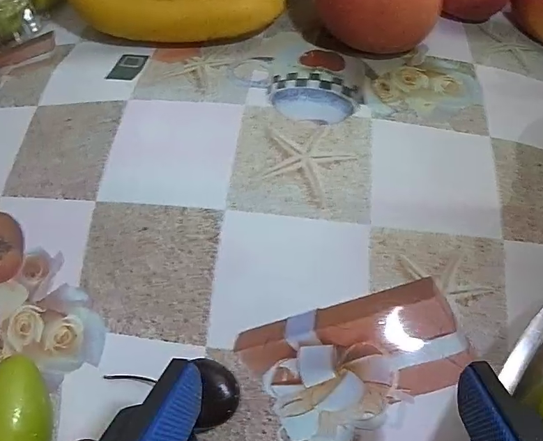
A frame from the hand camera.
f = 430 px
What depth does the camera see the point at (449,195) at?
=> 7.7 in
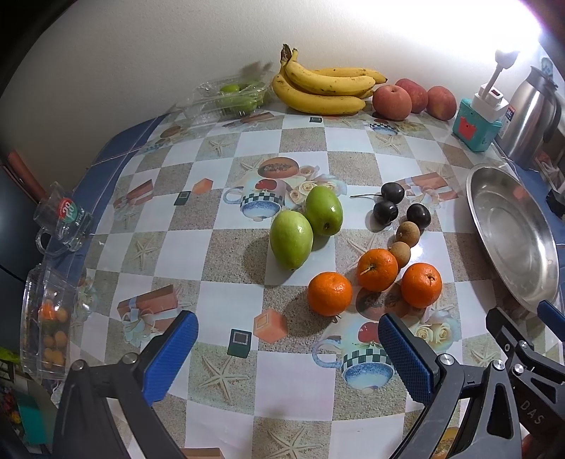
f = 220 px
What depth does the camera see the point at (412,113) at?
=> 12.9 in
